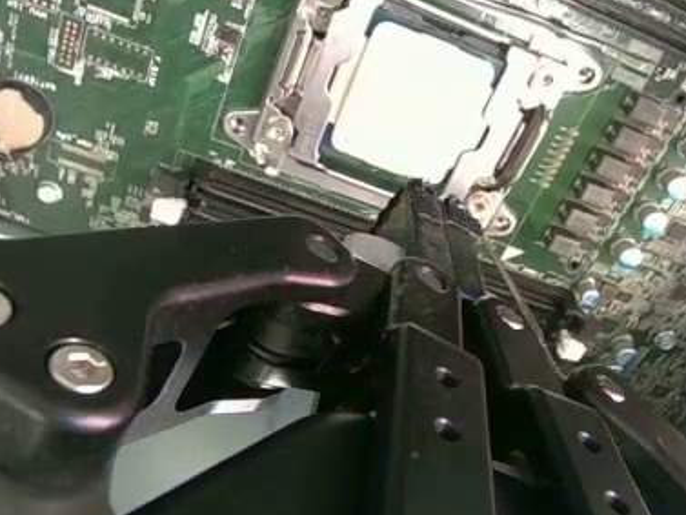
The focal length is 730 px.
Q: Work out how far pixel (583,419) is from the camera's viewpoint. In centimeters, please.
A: 9.5 centimeters.
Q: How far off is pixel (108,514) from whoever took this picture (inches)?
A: 2.7 inches.
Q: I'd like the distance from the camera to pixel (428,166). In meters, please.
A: 0.228 meters.
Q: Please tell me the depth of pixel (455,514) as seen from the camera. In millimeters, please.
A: 69 millimeters.
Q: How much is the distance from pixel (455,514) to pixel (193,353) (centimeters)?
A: 4.2 centimeters.
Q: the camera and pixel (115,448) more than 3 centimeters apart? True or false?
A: True.
